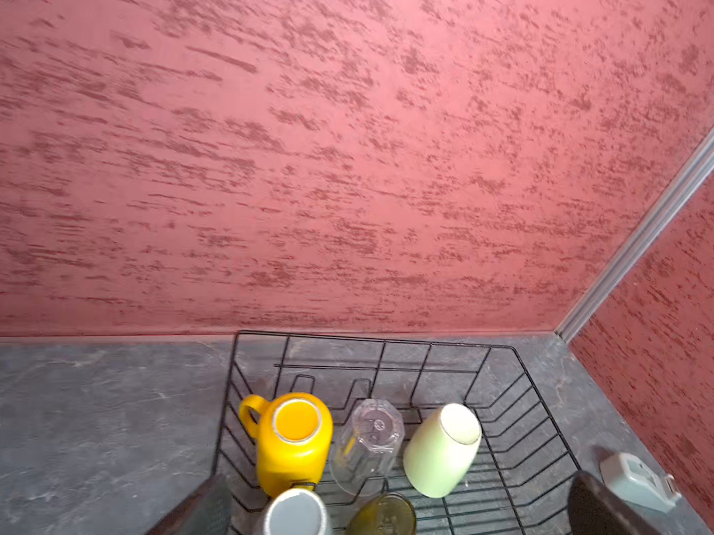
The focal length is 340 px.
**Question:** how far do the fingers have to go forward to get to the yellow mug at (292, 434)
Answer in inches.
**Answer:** 7.7 in

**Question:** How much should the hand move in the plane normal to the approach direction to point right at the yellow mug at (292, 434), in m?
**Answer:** Left 0.111 m, down 0.192 m

